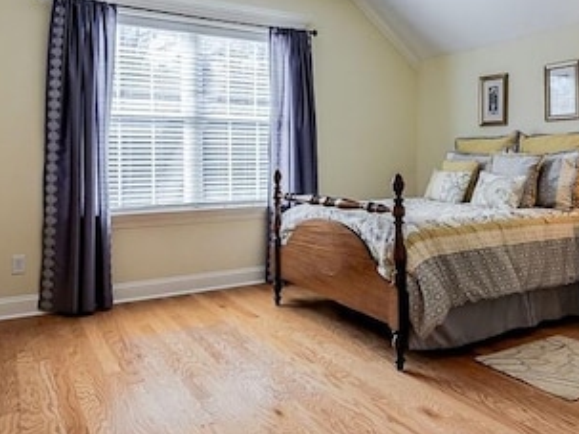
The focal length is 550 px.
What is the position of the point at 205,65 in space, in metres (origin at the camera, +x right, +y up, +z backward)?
(-0.67, 1.22, -4.38)

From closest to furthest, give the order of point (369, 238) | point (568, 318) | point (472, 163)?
point (369, 238) → point (568, 318) → point (472, 163)

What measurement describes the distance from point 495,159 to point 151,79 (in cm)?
270

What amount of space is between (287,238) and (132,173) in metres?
1.27

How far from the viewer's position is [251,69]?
4.57 m

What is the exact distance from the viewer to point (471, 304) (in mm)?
3169

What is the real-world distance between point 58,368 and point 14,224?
4.18ft

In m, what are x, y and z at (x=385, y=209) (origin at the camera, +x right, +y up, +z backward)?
(0.54, 0.05, -3.10)

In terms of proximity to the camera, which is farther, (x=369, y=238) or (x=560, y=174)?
(x=560, y=174)

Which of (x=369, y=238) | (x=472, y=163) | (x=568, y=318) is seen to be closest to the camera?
(x=369, y=238)

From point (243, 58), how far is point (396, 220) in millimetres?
2378

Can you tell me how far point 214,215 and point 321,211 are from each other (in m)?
1.16

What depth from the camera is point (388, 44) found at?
205 inches

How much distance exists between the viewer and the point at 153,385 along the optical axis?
275cm

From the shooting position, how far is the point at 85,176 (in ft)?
12.6

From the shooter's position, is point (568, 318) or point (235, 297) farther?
point (235, 297)

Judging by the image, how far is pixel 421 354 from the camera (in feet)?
10.1

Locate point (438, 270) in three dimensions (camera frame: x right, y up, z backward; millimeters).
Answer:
(796, -276, -2932)

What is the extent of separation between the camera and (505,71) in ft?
14.8

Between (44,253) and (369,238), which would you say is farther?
(44,253)

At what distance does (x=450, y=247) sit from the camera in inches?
118

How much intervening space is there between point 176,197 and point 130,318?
1006 mm

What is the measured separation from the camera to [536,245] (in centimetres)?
331
